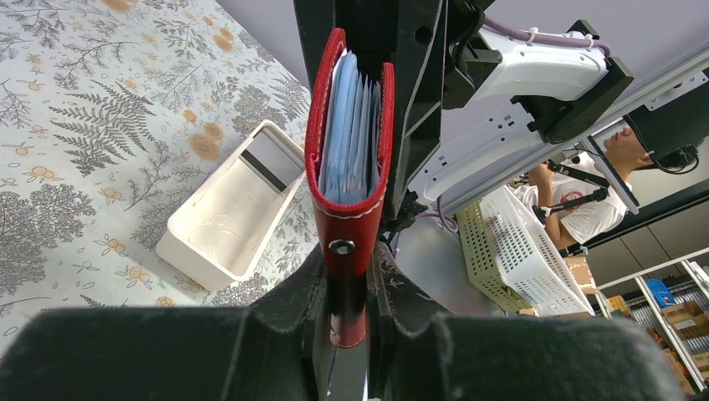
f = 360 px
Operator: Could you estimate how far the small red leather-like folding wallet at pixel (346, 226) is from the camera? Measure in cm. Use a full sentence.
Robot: The depth of the small red leather-like folding wallet at pixel (346, 226) is 8.7 cm.
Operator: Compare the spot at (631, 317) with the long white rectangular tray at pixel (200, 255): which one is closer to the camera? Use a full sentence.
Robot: Comparing the spot at (631, 317) with the long white rectangular tray at pixel (200, 255), the nearer to the camera is the long white rectangular tray at pixel (200, 255).
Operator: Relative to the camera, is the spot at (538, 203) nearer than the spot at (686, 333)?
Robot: Yes.
